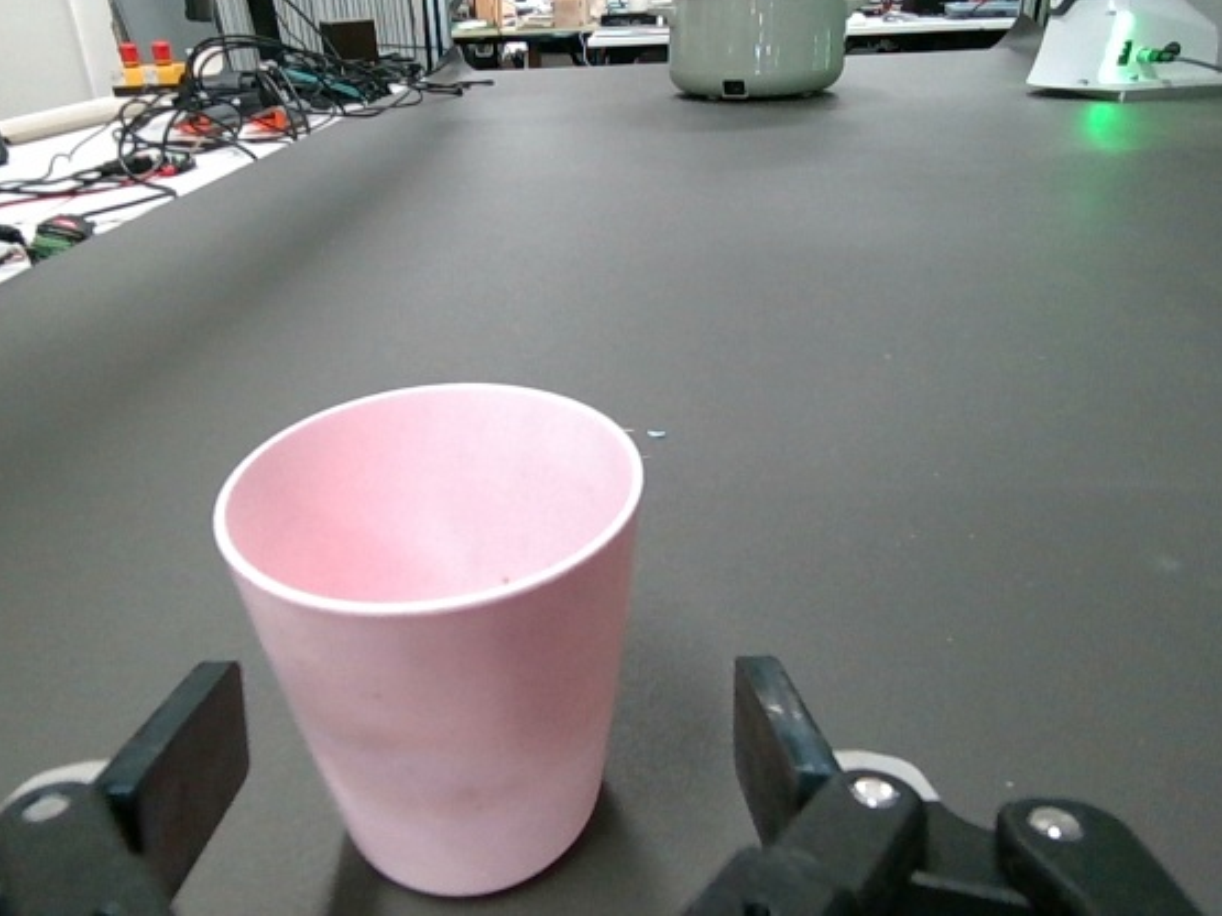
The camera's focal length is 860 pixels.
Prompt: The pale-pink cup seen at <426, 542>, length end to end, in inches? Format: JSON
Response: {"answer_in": 3.9}

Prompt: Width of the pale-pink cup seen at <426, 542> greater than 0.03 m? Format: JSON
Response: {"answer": true}

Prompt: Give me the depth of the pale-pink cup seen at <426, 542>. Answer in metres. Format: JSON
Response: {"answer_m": 0.191}

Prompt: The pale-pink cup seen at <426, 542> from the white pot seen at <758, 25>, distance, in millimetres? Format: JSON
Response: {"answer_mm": 1096}

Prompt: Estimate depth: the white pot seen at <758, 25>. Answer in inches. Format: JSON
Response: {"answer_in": 43.7}

